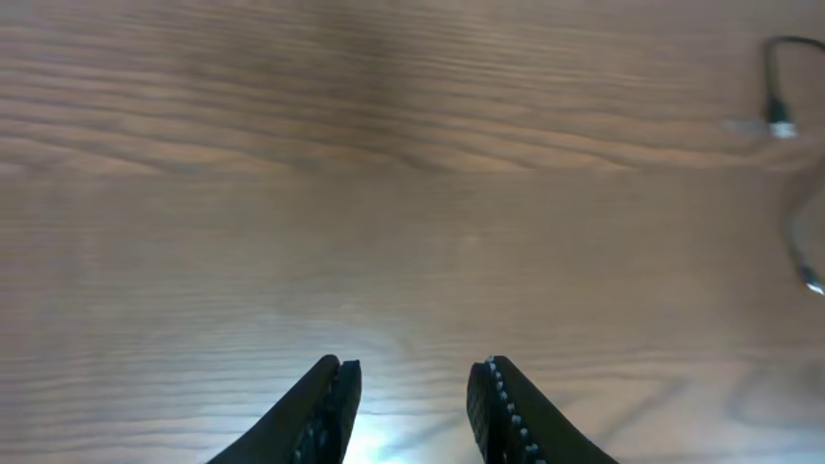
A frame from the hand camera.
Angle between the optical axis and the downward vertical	14°
